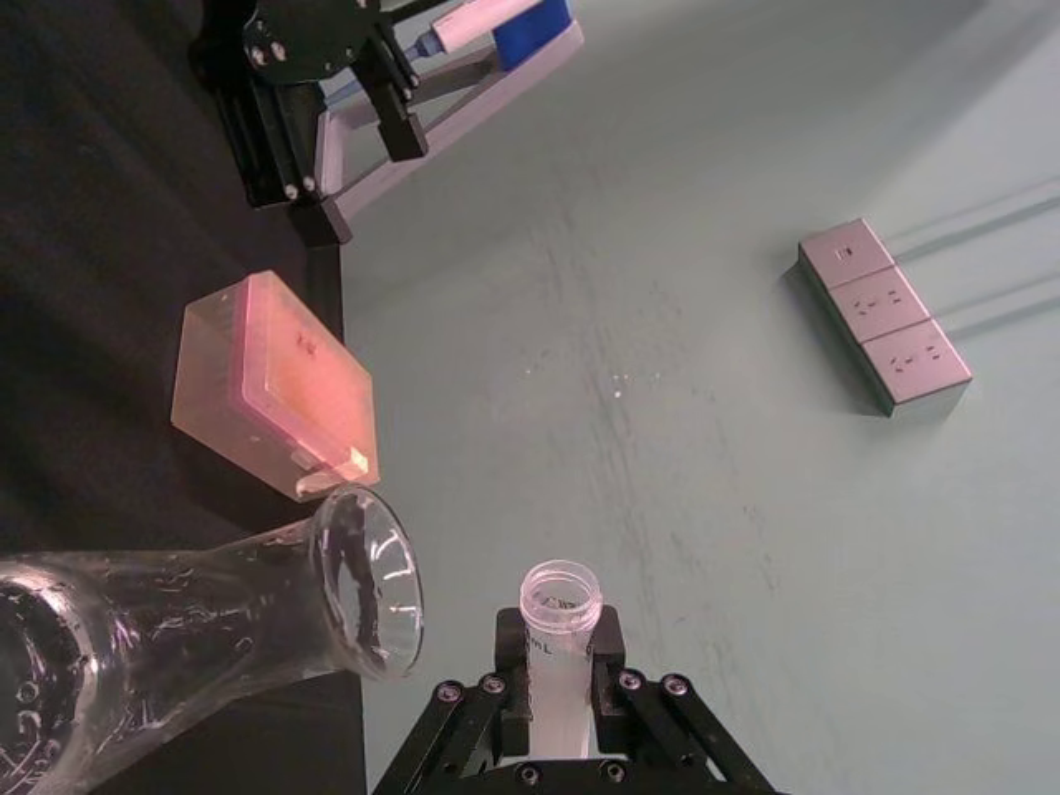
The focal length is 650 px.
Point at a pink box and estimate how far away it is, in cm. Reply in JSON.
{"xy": [270, 393], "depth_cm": 31.7}
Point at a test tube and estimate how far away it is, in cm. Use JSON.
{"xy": [560, 600], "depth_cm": 15.0}
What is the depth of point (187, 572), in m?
0.144
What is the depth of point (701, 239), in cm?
92.4
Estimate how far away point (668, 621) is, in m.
0.708
